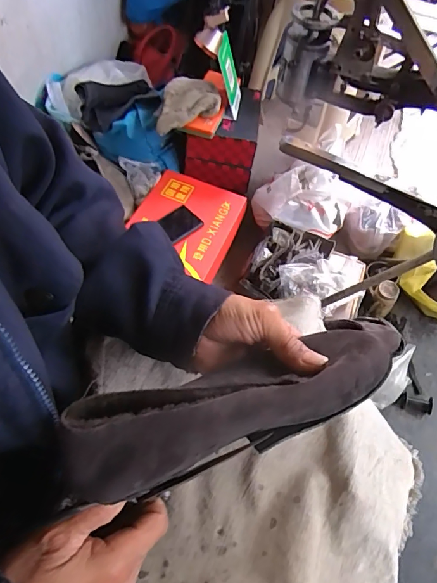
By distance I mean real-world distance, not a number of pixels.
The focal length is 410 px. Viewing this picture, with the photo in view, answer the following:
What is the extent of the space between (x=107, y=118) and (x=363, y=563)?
86.8 centimetres

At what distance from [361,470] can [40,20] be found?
92.1 cm

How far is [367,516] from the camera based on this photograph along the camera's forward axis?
0.41 m

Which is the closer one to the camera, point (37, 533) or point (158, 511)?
point (37, 533)

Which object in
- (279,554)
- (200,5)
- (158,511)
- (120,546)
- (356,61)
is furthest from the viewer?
(200,5)

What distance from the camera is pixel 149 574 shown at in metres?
0.35

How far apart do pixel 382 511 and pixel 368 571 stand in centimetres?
5.6

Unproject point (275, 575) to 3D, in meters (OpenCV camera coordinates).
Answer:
(0.050, 0.248, 0.360)

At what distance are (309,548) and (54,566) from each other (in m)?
0.23

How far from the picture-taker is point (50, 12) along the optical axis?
79.2 cm

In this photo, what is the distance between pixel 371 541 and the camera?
1.320 ft

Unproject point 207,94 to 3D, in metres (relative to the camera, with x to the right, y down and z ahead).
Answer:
(-0.023, -0.402, 0.843)

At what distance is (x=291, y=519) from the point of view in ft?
1.28

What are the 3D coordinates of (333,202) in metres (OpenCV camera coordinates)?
(0.250, -0.193, 0.896)

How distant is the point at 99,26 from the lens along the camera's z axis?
0.93m

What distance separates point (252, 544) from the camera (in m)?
0.38

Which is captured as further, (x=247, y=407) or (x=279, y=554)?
(x=279, y=554)

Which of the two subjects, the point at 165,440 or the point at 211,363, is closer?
the point at 165,440

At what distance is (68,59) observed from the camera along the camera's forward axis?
89.6 centimetres

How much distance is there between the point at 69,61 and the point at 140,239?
2.508 feet

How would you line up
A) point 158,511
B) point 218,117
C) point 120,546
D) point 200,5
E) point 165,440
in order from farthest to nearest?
point 200,5 > point 218,117 > point 158,511 > point 120,546 > point 165,440

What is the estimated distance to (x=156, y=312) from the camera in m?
0.33

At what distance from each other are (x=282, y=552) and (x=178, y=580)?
0.311 ft
